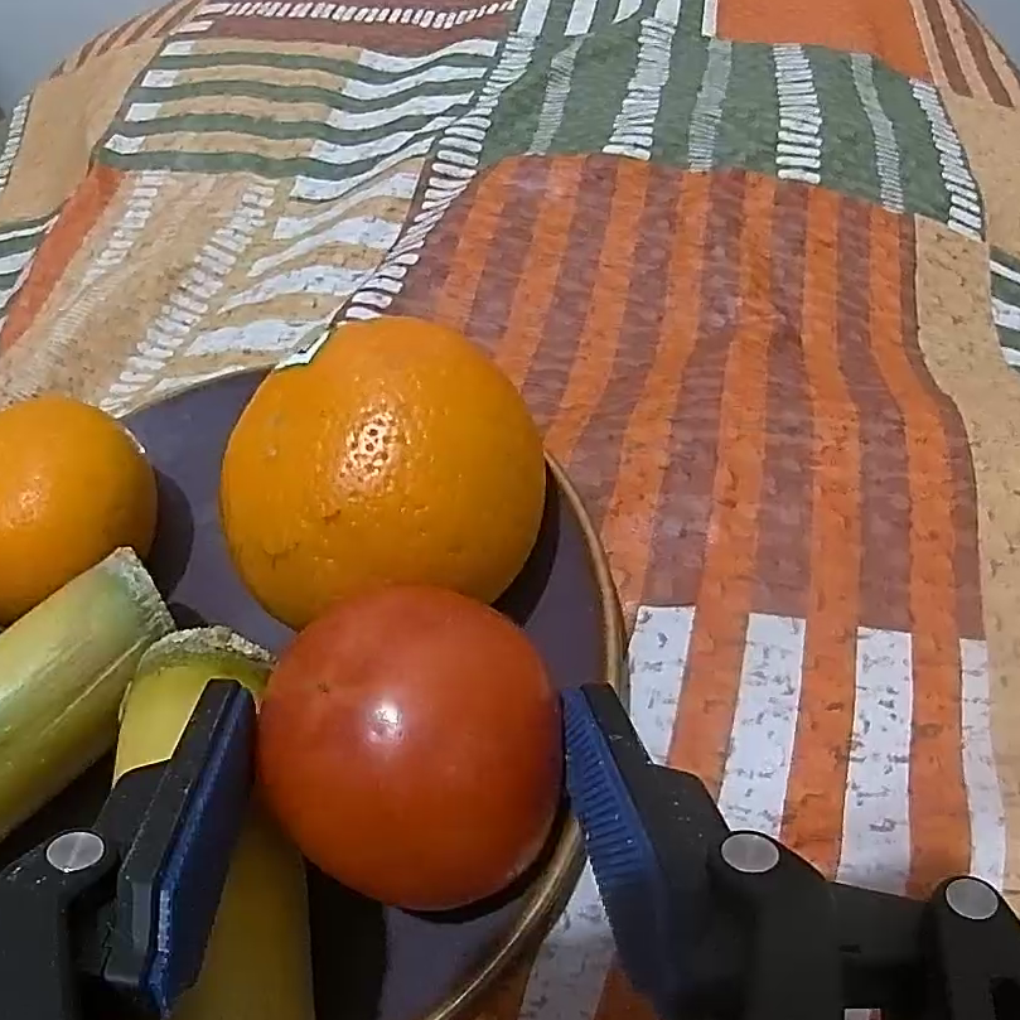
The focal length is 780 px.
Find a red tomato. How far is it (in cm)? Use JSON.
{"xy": [411, 735], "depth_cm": 9.8}
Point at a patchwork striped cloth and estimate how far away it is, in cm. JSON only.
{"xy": [965, 575], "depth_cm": 13.6}
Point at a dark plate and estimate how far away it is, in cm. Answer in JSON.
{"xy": [405, 980], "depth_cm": 11.0}
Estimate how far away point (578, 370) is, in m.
0.22
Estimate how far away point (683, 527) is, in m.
0.17
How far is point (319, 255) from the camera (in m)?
0.27
